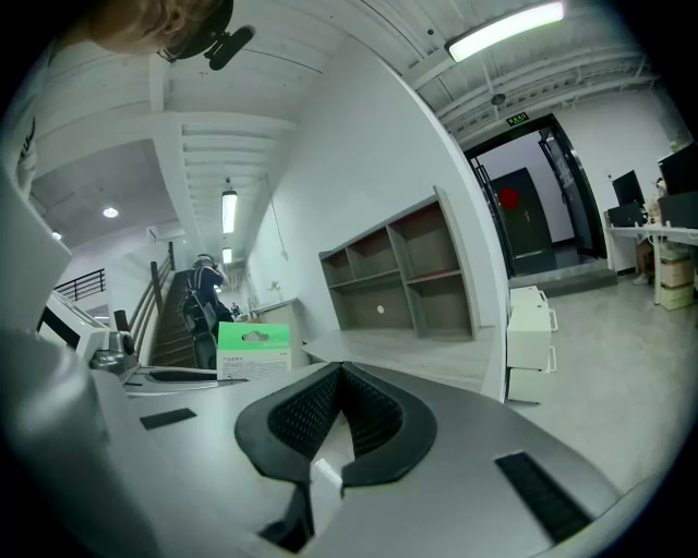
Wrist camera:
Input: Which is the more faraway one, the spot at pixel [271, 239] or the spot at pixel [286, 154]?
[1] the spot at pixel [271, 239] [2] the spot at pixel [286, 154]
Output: 1
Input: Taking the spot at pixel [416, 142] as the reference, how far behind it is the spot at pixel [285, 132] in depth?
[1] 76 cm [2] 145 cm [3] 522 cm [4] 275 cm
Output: 1
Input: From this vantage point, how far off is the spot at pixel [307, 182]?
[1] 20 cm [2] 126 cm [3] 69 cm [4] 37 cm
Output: 2
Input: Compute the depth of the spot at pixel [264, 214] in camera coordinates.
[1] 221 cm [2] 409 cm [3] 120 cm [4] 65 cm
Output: 1
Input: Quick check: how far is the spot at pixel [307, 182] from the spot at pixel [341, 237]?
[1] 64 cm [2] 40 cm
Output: 1
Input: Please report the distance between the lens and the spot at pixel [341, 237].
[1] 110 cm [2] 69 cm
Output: 1
